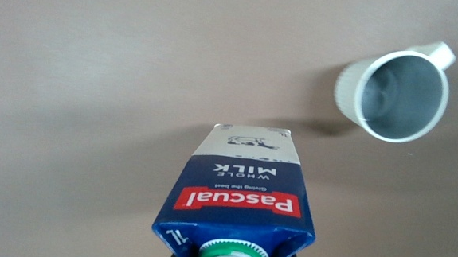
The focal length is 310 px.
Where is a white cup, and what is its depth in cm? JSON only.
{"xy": [392, 94], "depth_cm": 36.9}
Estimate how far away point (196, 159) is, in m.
0.18
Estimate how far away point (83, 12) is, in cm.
35.3
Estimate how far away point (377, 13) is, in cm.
35.0
